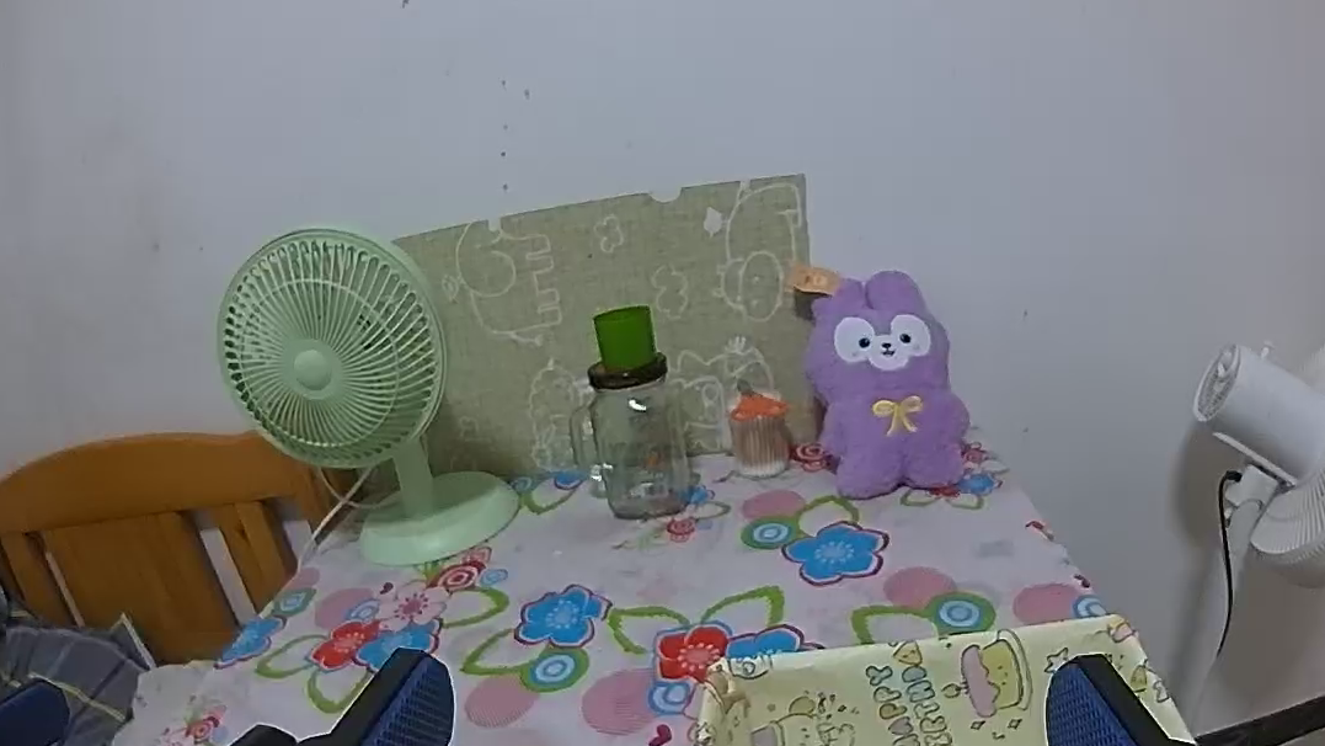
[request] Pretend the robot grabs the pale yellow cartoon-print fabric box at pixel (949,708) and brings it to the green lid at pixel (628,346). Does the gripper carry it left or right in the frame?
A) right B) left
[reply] B) left
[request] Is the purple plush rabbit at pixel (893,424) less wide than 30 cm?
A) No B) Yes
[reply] B) Yes
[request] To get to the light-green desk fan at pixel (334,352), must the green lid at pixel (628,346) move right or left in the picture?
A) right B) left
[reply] B) left
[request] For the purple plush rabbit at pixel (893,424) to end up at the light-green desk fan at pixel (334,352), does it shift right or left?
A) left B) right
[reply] A) left
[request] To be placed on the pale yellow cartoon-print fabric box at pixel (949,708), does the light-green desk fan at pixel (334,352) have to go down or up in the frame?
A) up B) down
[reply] B) down
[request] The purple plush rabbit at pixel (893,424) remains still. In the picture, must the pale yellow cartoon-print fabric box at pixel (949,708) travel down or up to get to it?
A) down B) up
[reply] B) up
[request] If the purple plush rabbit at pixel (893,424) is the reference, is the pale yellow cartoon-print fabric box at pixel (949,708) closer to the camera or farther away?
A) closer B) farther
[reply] A) closer
